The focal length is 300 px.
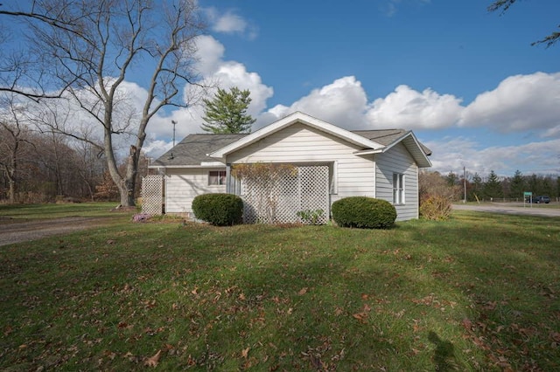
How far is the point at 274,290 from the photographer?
4699mm

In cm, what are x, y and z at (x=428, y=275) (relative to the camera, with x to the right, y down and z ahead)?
(256, 155, 523)

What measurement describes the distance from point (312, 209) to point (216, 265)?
5.87 m

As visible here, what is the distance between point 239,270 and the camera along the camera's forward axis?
5.50 m

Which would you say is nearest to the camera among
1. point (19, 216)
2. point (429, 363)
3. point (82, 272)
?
point (429, 363)

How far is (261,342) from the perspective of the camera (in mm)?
3479

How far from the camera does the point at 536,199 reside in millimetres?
48219

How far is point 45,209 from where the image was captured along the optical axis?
22.7m

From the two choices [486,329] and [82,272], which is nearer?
[486,329]

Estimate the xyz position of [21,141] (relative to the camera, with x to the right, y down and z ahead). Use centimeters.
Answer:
(-2599, -444, 3048)

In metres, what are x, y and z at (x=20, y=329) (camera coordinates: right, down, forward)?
(-3.31, 1.83, 3.87)

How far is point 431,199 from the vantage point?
14.8 meters

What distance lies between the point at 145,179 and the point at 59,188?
1187 inches

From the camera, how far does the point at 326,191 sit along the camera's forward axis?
36.5 ft

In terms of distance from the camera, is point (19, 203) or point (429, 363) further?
point (19, 203)

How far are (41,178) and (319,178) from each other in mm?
38015

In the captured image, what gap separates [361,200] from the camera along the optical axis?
9.97 metres

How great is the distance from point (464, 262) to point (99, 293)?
6.63 metres

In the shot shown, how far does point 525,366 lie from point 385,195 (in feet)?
30.5

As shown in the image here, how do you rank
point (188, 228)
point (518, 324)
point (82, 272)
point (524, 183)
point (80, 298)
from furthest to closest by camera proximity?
point (524, 183) → point (188, 228) → point (82, 272) → point (80, 298) → point (518, 324)

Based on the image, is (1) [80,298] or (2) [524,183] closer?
(1) [80,298]

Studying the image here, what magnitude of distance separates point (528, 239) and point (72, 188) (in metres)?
46.6

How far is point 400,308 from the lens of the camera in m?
4.06
